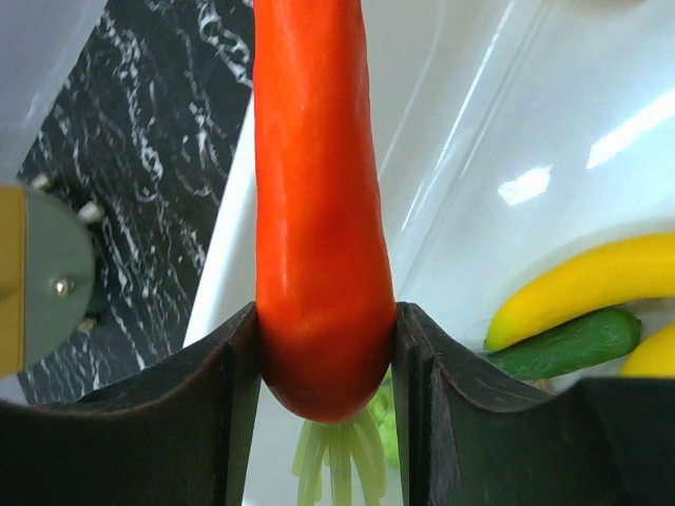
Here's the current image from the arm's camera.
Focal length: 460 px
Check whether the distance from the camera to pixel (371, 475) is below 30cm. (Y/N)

Y

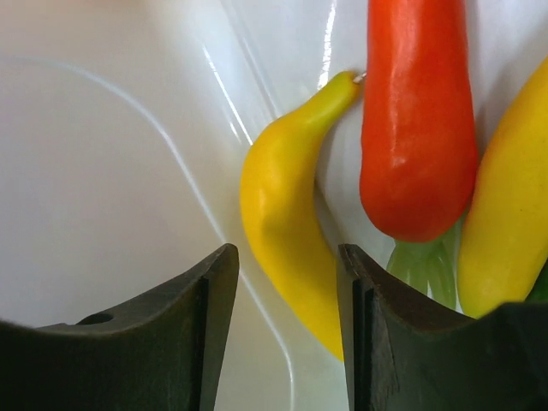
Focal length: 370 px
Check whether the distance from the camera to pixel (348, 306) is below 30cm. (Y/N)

Y

